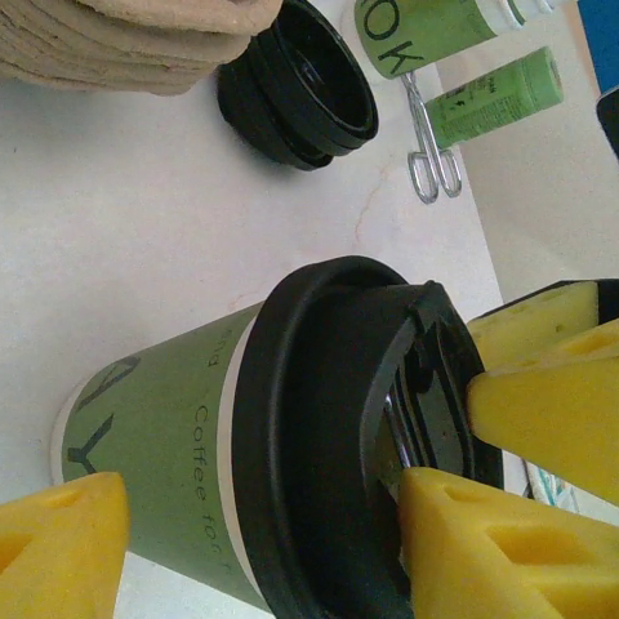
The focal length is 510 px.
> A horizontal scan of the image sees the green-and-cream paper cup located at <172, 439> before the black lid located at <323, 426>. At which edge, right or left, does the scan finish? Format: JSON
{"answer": "right"}
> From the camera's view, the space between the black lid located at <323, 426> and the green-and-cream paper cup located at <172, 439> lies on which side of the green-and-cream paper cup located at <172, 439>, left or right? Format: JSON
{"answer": "right"}
